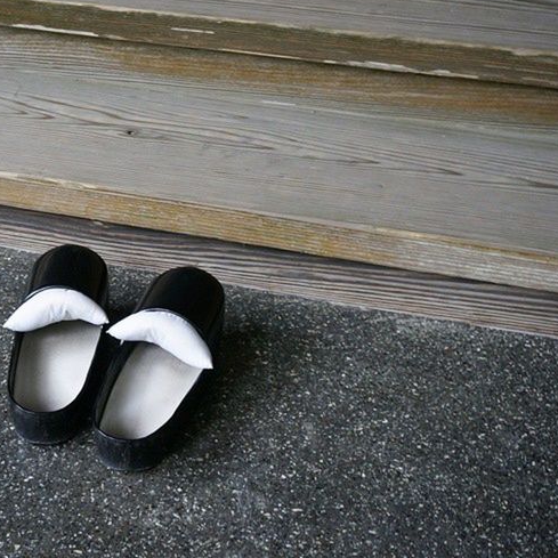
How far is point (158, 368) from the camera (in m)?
1.20
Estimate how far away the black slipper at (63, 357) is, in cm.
124.5
